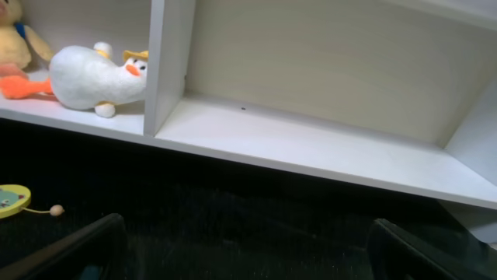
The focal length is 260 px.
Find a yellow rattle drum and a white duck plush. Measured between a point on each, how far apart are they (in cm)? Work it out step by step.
Yellow rattle drum: pixel (12, 197), depth ≈ 26.7 cm
White duck plush: pixel (98, 78), depth ≈ 27.4 cm
Gap across the image ≈ 15.5 cm
Depth gap = 27.4 - 26.7 = 0.7 cm
Straight-line distance = sqrt(gap across the image^2 + depth gap^2) = sqrt(15.5^2 + 0.7^2) = 15.5 cm
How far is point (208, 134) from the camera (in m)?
0.319
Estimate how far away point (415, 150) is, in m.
0.425
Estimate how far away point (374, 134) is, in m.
0.451
